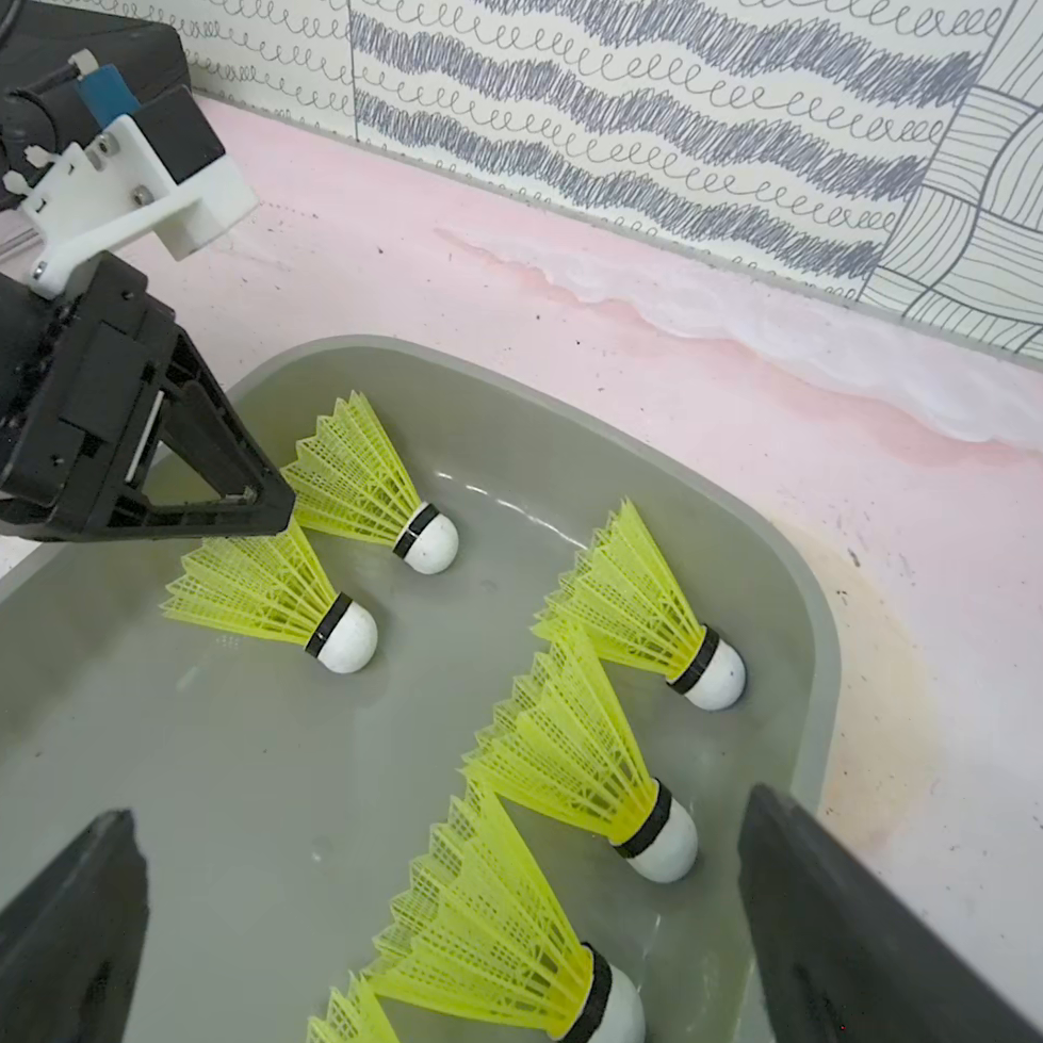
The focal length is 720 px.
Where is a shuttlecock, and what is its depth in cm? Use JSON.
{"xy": [352, 483], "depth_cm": 30.6}
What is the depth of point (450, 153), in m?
0.584
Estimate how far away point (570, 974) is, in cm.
20.5
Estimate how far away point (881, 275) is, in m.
0.478
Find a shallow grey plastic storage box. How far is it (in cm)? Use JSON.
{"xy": [67, 709], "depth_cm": 27.8}
